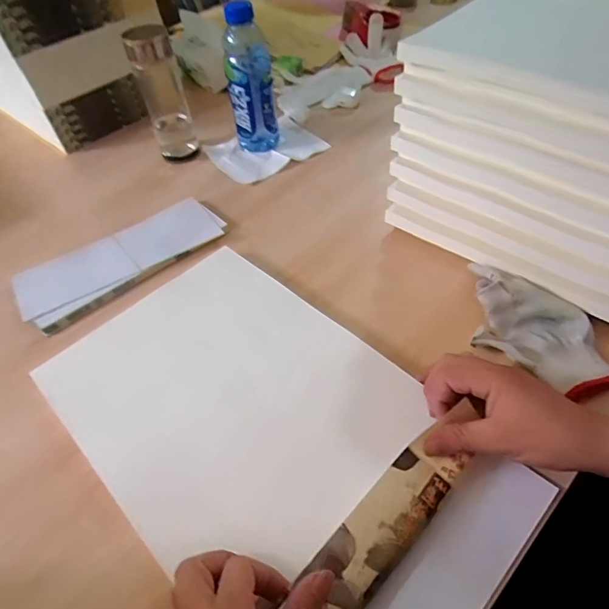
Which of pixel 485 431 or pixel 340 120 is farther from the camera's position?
pixel 340 120

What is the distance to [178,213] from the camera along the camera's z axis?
637 mm

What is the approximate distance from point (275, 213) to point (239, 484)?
39.3cm

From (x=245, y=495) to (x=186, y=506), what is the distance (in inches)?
1.96

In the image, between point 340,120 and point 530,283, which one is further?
point 340,120

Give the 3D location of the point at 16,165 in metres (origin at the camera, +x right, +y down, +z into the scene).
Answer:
(-0.502, -0.243, 0.794)

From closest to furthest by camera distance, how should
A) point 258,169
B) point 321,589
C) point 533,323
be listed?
1. point 321,589
2. point 533,323
3. point 258,169

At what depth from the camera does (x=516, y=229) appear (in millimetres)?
481

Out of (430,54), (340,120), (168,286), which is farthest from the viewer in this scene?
(340,120)

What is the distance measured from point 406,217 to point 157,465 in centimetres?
39.5

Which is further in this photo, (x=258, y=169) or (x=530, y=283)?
(x=258, y=169)

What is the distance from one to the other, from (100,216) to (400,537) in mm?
627

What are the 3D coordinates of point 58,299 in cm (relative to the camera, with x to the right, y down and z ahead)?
(-29.6, -0.6, 54.8)

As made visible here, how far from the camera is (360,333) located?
48.7 cm

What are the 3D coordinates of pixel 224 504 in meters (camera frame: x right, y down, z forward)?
(-0.068, 0.170, 0.389)

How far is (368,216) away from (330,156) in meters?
0.154

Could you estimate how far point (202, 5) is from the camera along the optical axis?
3.897 feet

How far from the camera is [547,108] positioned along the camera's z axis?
39.4 centimetres

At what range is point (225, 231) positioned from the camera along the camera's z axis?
0.616 metres

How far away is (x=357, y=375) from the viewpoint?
17.44 inches

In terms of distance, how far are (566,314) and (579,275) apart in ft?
0.135

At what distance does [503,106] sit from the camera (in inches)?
16.71

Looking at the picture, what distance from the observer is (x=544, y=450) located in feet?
1.092
